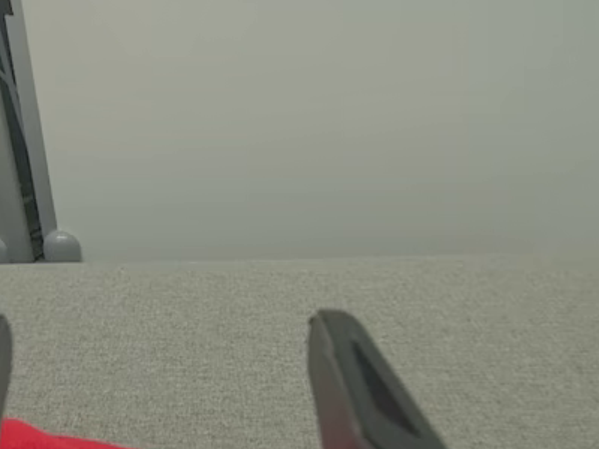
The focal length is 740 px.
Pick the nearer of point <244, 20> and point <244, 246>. point <244, 20>
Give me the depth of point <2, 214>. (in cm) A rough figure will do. approximately 75 cm
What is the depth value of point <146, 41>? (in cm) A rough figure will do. approximately 68 cm
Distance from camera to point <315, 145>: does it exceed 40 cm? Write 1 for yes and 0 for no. 1
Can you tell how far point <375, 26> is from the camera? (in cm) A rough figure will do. approximately 68 cm
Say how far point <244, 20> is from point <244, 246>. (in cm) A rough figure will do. approximately 23 cm
